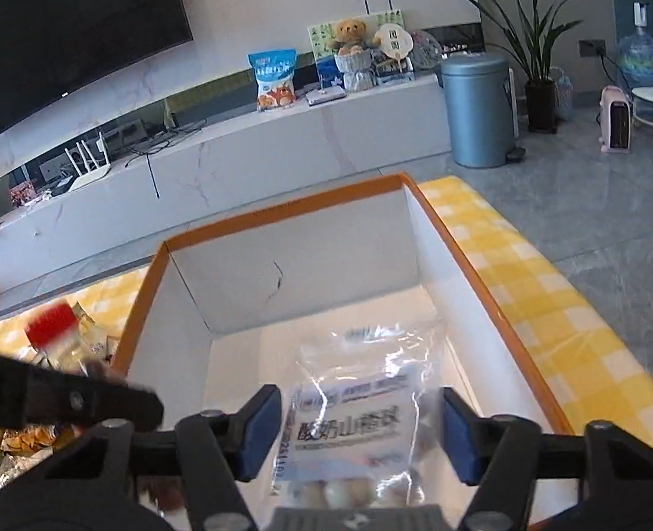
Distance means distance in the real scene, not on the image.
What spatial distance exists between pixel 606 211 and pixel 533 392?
3.964ft

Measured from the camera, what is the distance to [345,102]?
5.153ft

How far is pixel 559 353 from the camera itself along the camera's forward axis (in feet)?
0.985

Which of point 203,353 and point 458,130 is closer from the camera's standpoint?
point 203,353

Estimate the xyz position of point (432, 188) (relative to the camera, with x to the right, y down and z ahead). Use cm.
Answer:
(13.9, -10.3, 57.3)

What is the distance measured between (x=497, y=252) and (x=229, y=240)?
0.258 m

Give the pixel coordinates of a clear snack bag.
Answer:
(355,424)

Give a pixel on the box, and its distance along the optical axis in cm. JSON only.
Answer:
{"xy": [307, 269], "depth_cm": 38.6}

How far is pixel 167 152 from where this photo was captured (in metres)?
1.615

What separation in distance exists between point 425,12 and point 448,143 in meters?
0.593

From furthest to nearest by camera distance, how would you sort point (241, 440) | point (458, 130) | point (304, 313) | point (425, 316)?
point (458, 130)
point (304, 313)
point (425, 316)
point (241, 440)

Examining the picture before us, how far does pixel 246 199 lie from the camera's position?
1734mm

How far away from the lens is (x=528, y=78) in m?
1.640

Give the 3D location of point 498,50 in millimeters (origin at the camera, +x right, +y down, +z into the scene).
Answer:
(744, -966, 1716)

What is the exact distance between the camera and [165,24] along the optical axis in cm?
147.9

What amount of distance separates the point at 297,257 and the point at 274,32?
158.2 centimetres

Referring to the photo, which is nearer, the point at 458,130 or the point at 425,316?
the point at 425,316

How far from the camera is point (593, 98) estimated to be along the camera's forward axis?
182.1 cm

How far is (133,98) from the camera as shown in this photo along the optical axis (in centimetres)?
170.6
